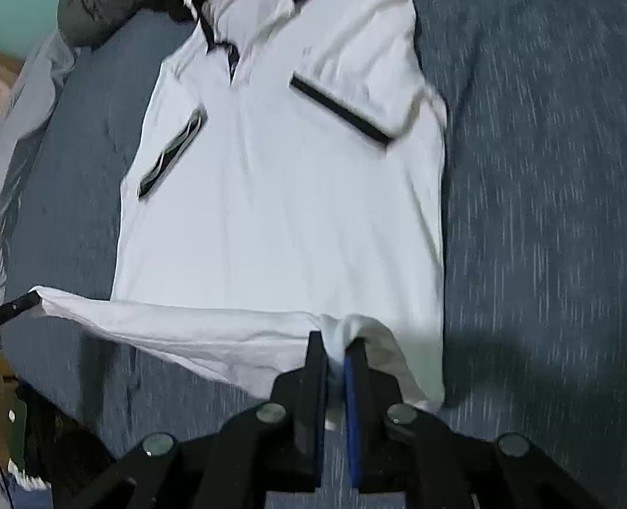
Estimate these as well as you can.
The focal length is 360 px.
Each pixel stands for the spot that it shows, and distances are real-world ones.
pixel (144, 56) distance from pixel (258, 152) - 51.4 cm
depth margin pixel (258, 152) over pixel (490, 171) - 12.1 cm
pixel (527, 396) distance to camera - 18.7 cm
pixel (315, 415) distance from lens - 8.3 cm
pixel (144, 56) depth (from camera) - 63.1 cm
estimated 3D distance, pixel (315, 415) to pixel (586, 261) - 20.6 cm
